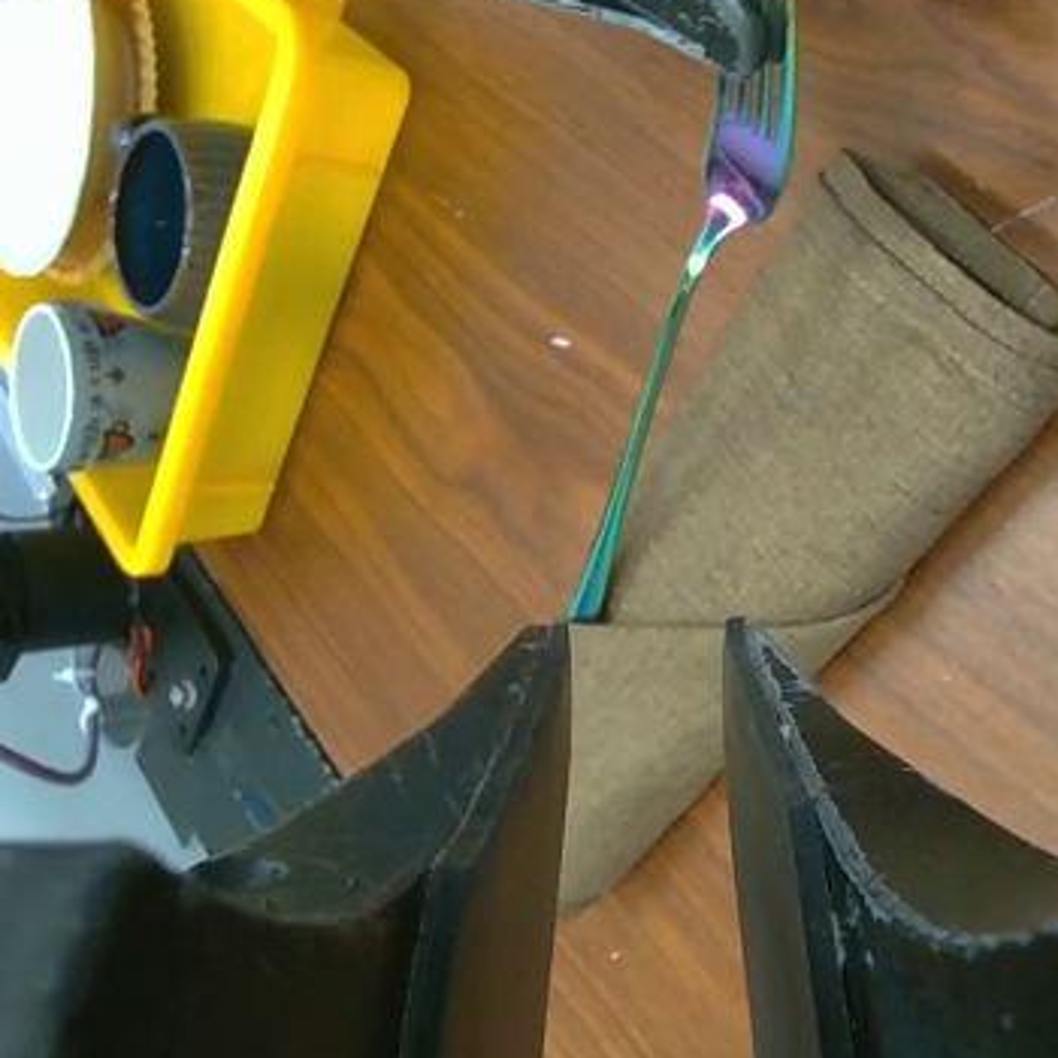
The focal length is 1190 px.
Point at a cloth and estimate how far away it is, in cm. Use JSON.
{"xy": [893, 358], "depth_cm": 28.8}
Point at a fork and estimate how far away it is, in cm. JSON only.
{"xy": [754, 131], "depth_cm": 25.3}
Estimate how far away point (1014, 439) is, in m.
0.279
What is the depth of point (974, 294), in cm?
27.2
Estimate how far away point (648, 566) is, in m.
0.346
